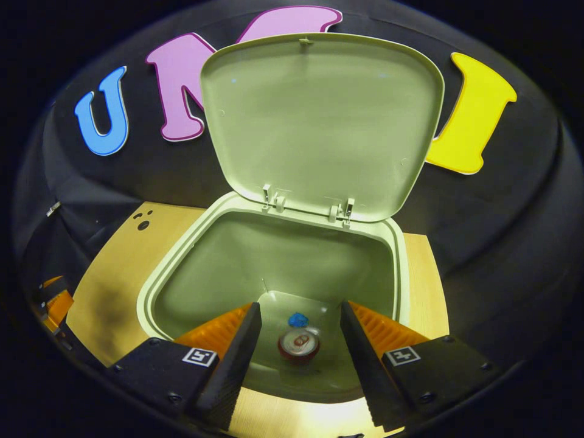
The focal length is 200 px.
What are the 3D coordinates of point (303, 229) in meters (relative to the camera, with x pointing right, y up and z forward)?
(0.014, -0.014, 0.226)

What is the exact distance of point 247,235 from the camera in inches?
10.24

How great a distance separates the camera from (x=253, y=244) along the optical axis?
0.899ft

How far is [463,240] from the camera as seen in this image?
1.385 feet

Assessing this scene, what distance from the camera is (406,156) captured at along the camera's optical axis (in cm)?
12.8

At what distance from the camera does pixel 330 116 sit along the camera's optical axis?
0.421ft

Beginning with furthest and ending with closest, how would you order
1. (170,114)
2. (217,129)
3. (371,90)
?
(170,114)
(217,129)
(371,90)

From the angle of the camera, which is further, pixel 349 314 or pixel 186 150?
pixel 186 150

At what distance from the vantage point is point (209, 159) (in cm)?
38.1

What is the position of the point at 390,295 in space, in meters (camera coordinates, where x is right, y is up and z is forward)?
(0.078, -0.070, 0.131)

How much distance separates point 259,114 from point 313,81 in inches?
2.23

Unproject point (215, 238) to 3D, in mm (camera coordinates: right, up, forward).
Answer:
(-89, -25, 214)

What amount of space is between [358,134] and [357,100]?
0.032 meters

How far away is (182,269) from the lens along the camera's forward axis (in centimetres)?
16.2

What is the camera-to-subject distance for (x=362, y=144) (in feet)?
0.448

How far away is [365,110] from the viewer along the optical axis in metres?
0.115

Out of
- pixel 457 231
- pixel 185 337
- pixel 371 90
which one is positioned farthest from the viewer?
pixel 457 231

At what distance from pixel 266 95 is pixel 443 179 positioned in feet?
1.211

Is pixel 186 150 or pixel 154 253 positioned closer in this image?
pixel 186 150

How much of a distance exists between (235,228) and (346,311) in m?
0.174

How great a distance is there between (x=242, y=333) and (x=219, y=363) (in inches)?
1.30

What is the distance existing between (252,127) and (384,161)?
0.389ft

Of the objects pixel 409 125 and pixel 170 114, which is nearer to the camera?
pixel 409 125
